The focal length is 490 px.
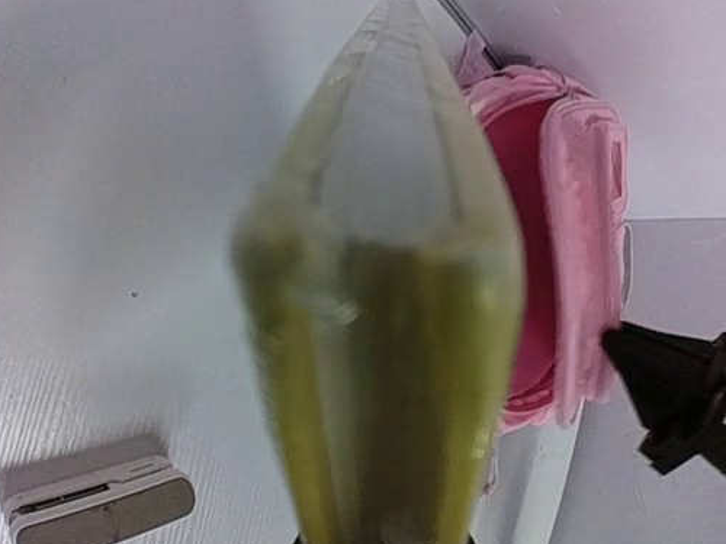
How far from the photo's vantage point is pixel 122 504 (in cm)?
21.2

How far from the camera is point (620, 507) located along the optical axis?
2.282 feet

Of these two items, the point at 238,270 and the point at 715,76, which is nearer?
the point at 238,270

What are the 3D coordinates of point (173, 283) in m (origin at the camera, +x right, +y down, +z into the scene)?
(-0.110, 0.008, 0.274)

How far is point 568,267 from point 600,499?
22.33 inches

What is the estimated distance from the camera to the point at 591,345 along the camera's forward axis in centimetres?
37.7

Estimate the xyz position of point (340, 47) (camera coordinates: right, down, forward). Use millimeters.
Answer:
(-19, -176, 360)

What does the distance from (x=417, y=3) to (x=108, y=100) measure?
31.8cm

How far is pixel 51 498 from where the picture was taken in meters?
0.202

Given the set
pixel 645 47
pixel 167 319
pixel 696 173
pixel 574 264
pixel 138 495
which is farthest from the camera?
pixel 696 173

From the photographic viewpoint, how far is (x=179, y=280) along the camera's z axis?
27.7 centimetres

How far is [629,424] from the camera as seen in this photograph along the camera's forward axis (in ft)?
2.425

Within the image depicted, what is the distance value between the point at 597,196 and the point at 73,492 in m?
0.470

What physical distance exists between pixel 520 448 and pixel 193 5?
617 millimetres

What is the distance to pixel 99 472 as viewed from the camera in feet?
0.772

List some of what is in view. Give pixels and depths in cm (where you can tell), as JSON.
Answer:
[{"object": "notebook", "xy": [388, 311]}, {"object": "bag", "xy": [561, 193], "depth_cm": 38.3}]

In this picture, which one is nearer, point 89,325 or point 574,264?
point 89,325

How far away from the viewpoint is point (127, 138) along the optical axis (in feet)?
0.812
